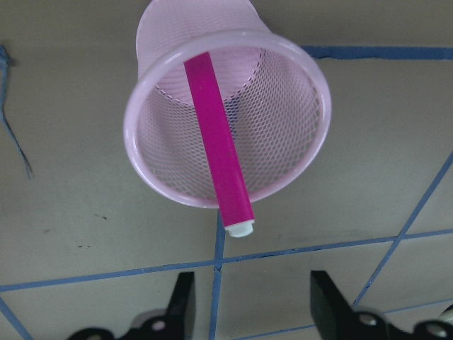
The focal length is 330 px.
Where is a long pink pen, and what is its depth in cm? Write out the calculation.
Position in the image: (217, 152)
Endpoints: (205, 149), (233, 142)
Span in pixels = sqrt((233 - 205)^2 + (149 - 142)^2) = 29 px
Real span: about 1.4 cm
Distance from the camera = focal length * real span / span in pixels = 330 * 1.4 / 29 = 15.9 cm
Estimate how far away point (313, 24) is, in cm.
21.8
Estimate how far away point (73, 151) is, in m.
0.247
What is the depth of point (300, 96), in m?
0.164
